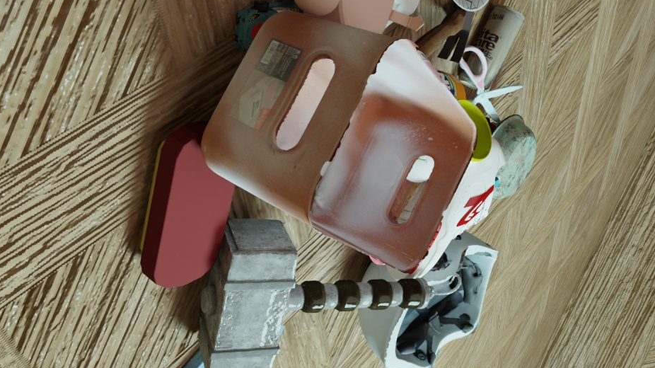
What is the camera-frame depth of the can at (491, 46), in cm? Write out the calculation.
Edges: (509, 7), (469, 87)
Actual span parallel to the image plane ≈ 14.4 cm
Span in pixels = √((509 − 469)² + (87 − 7)²) = 89 px
Focal length ≈ 650 px
Depth = focal length × actual span / span in pixels = 650 × 14.4 / 89 = 105.2 cm
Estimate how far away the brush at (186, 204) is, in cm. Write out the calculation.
Edges: (202, 121), (173, 287)
Actual span parallel to the image plane ≈ 16.9 cm
Span in pixels = √((202 − 173)² + (287 − 121)²) = 169 px
Depth = focal length × actual span / span in pixels = 650 × 16.9 / 169 = 65.0 cm
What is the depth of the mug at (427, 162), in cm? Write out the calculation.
Edges: (471, 101), (414, 182)
Actual span parallel to the image plane ≈ 12.8 cm
Span in pixels = √((471 − 414)² + (182 − 101)²) = 99 px
Depth = focal length × actual span / span in pixels = 650 × 12.8 / 99 = 84.0 cm
